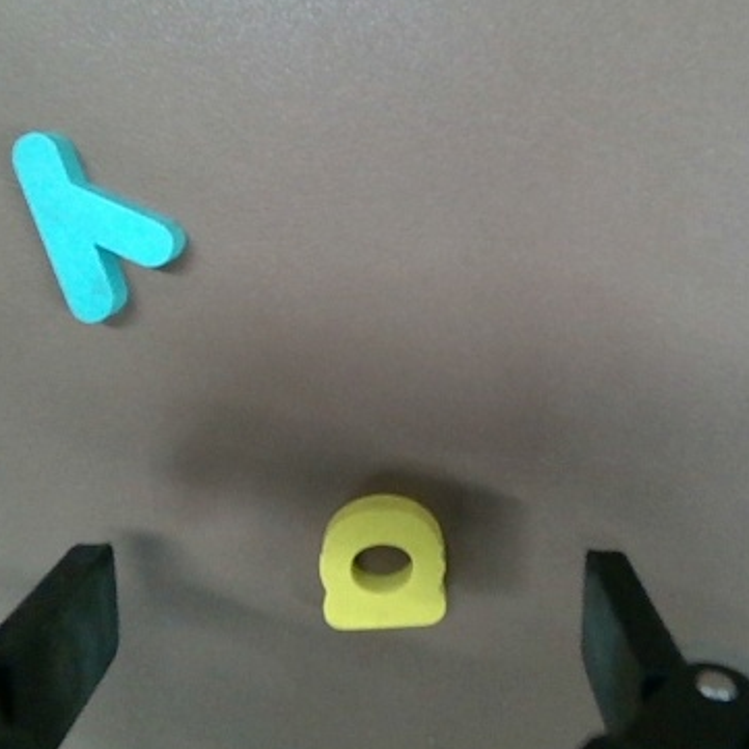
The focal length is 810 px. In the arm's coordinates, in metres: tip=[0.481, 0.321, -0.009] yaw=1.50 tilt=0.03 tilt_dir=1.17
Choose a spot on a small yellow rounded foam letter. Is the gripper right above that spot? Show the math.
Small yellow rounded foam letter: at (366, 600)
Going straight down, the gripper lands at: (356, 569)
Gap right in the picture: about 0.002 m
Gap up in the picture: about -0.003 m
Picture right, in the arm's axes = (cos(yaw), sin(yaw)) = (cos(1.50), sin(1.50)) = (0.071, 0.997)
Picture up, in the arm's axes = (-sin(yaw), cos(yaw)) = (-0.997, 0.071)
Move = gap right * picture right + gap up * picture up = 0.002 * (0.071, 0.997) + (-0.003) * (-0.997, 0.071) = (0.003, 0.002) m
Goal = tip + move = (0.481, 0.321) + (0.003, 0.002) = (0.484, 0.323) m
Length of the move = sqrt(0.003^2 + 0.002^2) = 0.004 m
Lined up (within 0.02 m)? 0.004 < 0.02, so yes
